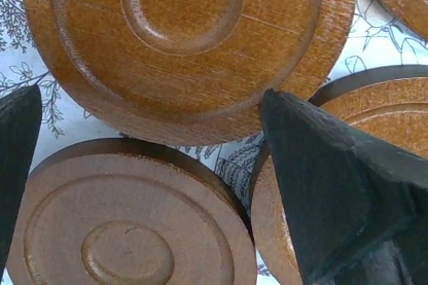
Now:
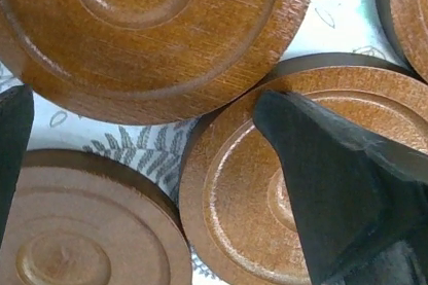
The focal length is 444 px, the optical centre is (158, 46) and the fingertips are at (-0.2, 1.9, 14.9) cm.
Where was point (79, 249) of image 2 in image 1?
[142, 240]
